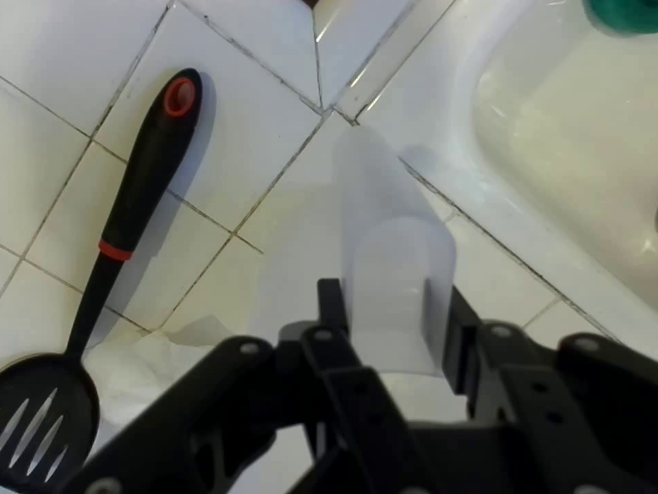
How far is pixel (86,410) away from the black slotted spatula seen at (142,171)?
About 0.219 m

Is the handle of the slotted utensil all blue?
No, it's black and red.

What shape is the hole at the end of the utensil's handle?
Oval.

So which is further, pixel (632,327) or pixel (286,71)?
Pixel (632,327)

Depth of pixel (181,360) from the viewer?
About 0.341 m

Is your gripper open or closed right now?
It is partly open, with a translucent whitish item between its fingers.

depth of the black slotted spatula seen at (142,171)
About 0.303 m

